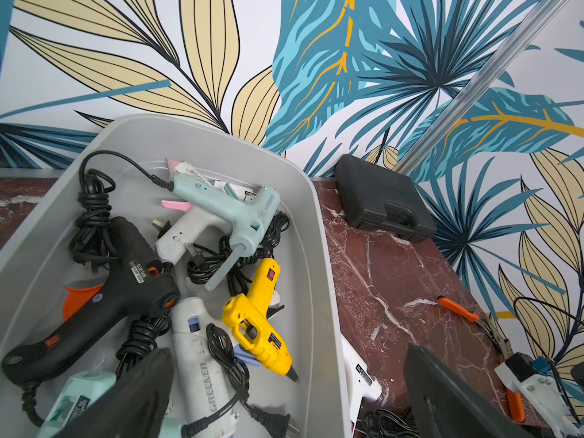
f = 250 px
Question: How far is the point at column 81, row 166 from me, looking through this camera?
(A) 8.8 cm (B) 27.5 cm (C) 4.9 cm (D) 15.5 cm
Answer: (B)

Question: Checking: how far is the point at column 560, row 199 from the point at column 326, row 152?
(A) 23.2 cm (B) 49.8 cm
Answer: (B)

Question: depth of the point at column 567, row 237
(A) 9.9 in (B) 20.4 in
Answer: (B)

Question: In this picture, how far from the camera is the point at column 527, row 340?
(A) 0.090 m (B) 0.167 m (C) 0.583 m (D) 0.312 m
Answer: (C)

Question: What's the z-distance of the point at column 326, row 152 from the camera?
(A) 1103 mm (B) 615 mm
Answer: (B)

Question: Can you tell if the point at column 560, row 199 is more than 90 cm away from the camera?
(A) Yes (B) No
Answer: (B)

